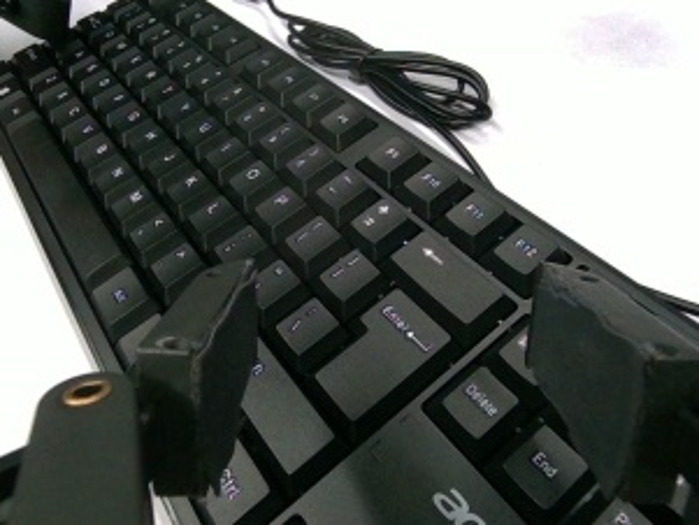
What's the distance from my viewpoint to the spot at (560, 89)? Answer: 8.4 inches
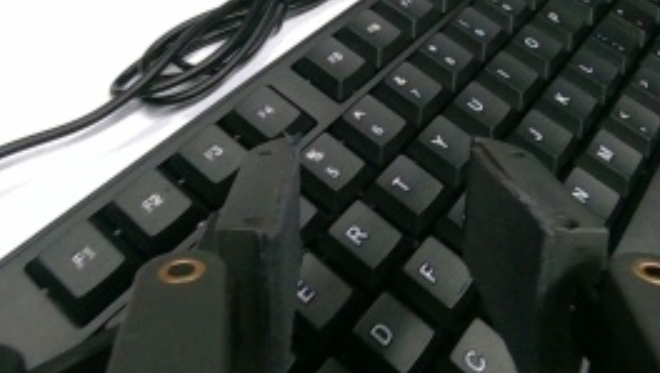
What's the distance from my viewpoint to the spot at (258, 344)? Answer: 3.0 inches
